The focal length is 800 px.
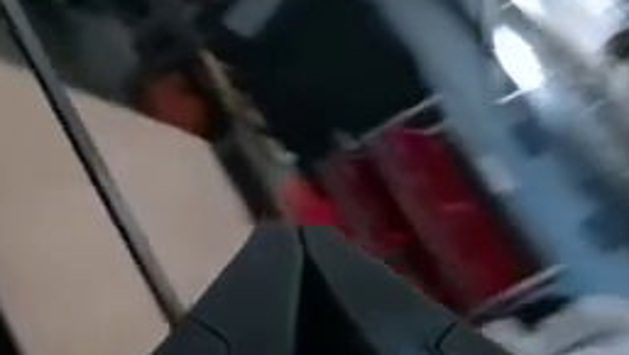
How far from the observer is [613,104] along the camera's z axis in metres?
4.197

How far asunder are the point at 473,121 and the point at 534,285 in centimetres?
103.8

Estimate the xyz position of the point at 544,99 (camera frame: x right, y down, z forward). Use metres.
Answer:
(1.241, -0.435, 4.453)

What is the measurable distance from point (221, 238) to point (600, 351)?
7.278 ft

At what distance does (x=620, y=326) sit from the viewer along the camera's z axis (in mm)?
2441

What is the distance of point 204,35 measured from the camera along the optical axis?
394.6cm

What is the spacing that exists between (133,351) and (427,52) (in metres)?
4.417

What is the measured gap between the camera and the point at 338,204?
13.308 ft

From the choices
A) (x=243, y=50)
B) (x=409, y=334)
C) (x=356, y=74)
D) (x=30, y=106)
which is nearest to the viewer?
(x=409, y=334)

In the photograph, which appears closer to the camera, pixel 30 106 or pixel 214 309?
pixel 214 309

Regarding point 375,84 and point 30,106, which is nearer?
point 30,106

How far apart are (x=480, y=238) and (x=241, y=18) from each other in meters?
1.616

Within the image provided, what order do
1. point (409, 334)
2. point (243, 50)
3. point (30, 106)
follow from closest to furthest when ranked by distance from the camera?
point (409, 334)
point (30, 106)
point (243, 50)

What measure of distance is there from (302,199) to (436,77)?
5.199 ft

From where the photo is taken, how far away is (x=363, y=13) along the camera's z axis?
180.40 inches

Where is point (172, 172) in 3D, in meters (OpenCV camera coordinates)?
(-0.074, -0.003, 0.404)

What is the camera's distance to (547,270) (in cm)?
395.0

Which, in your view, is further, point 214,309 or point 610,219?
point 610,219

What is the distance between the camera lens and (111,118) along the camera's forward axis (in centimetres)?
34.6

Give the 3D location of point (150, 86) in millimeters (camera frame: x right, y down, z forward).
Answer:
(-835, -460, 3937)

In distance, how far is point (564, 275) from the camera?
4.051 m

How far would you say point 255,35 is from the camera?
410.4 cm

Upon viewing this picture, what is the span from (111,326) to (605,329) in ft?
7.954
